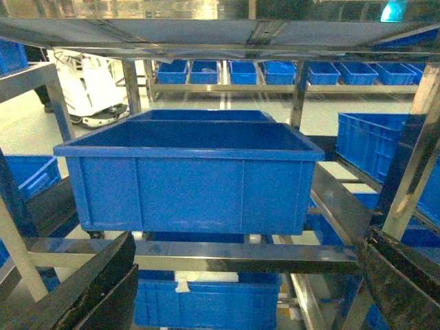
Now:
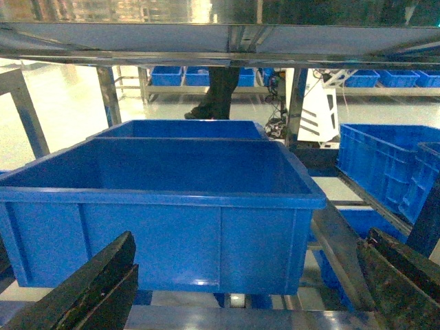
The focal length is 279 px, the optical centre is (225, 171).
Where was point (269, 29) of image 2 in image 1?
[286, 23]
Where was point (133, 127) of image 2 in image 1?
[153, 115]
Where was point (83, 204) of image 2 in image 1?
[138, 158]
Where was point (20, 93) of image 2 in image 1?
[55, 85]
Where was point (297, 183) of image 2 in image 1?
[301, 148]
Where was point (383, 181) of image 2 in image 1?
[375, 158]
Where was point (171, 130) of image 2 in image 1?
[186, 119]
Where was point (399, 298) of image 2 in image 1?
on the gripper
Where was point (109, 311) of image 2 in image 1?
on the gripper
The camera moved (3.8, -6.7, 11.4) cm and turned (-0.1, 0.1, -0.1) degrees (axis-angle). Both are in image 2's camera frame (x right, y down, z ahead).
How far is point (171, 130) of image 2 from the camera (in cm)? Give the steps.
Same point in image 1: (186, 119)
Lens distortion: small
With the camera's turn undone = (186, 119) rotated by (0.1, -0.1, 0.1) degrees = (186, 118)
Shift in x = 186 - 171 = 15 px
Pixels from centre = 186 - 225 = -39 px
Depth = (focal length × move right - pixels from centre × move ahead) / shift = (279 × 3.8 - (-39) × 11.4) / 15 = (1060.2 - (-444.6)) / 15 = 1504.8 / 15 = 100.3 cm
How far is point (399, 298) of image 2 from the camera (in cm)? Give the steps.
Same point in image 1: it moves with the camera, so can't triangulate
Depth ≈ 8.3 cm
